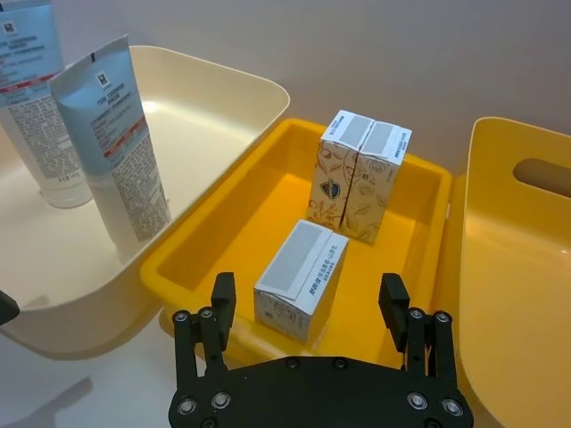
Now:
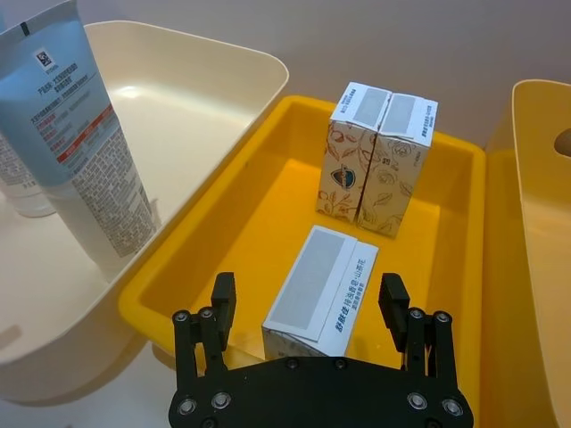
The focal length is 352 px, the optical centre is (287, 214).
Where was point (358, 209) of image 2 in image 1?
[342, 218]
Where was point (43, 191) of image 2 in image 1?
[87, 179]
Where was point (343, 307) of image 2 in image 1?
[317, 278]
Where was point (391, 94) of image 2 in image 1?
[373, 122]
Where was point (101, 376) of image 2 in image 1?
[115, 340]
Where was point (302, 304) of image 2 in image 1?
[285, 274]
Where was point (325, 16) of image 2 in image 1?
[323, 54]
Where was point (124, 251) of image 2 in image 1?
[142, 237]
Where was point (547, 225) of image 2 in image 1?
[508, 242]
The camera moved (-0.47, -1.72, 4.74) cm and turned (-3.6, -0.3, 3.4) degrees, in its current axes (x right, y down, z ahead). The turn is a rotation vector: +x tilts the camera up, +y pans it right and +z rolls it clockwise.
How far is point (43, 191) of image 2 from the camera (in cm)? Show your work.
Same point in image 1: (87, 179)
Lens distortion: small
With the camera's turn undone = (87, 179) rotated by (3.6, 0.3, -3.4) degrees = (86, 169)
Parallax in x = 86 - 43 = 43 px
Pixels from centre = 86 - 287 = -201 px
Depth = (focal length * move right - pixels from centre * move ahead) / parallax = (352 * (-0.47) - (-201) * 4.74) / 43 = (-165.44 - (-952.74)) / 43 = 787.3 / 43 = 18.3 cm
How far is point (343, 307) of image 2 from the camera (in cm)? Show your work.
Same point in image 1: (317, 278)
Lens distortion: small
With the camera's turn undone = (317, 278) rotated by (3.6, 0.3, -3.4) degrees = (322, 253)
Parallax in y = 253 - 307 = -54 px
Pixels from centre = 253 - 214 = 39 px
Depth = (focal length * move down - pixels from centre * move ahead) / parallax = (352 * (-1.72) - 39 * 4.74) / (-54) = (-605.44 - 184.86) / (-54) = -790.3 / (-54) = 14.6 cm
